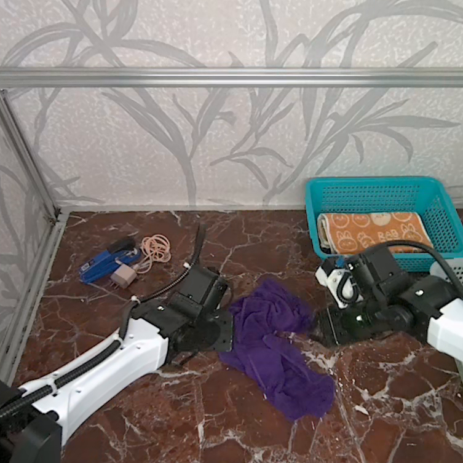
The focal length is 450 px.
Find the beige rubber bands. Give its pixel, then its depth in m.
(155, 248), 1.148 m
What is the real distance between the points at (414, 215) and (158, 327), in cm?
82.4
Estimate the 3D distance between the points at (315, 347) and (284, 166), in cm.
48.1
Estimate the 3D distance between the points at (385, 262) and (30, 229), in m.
0.97
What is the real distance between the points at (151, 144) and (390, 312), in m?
0.76
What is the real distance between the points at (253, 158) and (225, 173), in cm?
9.0
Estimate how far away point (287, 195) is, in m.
1.27
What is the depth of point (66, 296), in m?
1.07
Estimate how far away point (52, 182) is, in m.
1.21
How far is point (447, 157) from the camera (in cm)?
117.6
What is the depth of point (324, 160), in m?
1.18
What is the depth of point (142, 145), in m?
1.14
